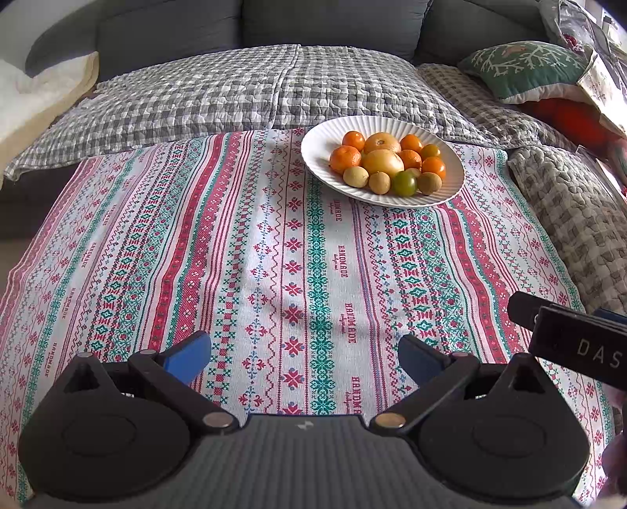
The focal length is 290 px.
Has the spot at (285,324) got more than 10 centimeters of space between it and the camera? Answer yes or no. Yes.
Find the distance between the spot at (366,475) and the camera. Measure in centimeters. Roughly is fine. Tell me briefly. Maybe 4 centimeters.
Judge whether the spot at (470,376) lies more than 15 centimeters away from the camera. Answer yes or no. No.
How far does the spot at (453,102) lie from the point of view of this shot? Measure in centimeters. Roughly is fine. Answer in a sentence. The spot at (453,102) sits about 52 centimeters away.
